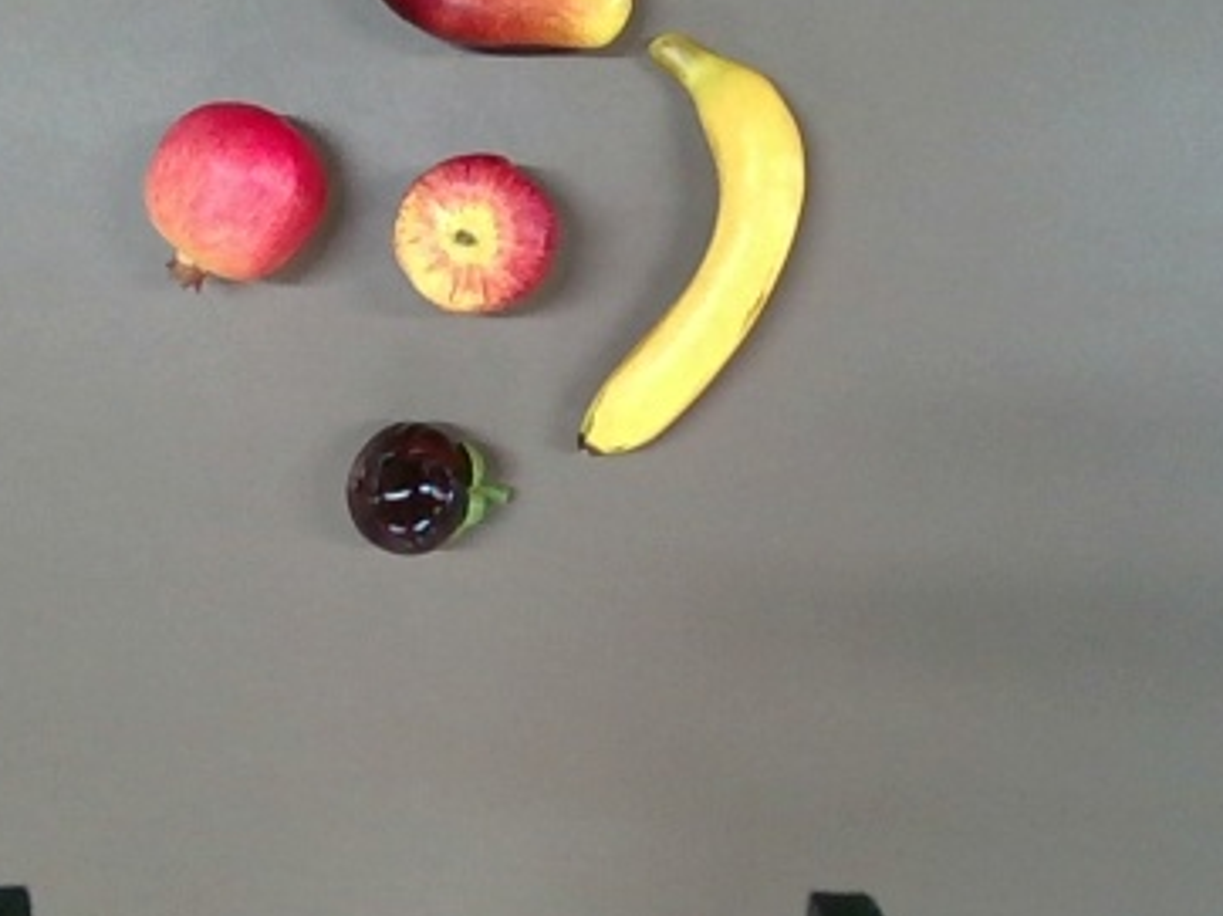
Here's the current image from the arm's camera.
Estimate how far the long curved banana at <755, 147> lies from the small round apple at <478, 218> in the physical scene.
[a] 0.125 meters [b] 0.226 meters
a

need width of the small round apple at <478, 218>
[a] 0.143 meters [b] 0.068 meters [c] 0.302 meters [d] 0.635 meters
b

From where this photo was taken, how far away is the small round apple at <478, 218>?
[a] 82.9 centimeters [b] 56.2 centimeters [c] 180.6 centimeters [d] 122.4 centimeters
b

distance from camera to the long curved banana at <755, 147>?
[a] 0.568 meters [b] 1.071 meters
a

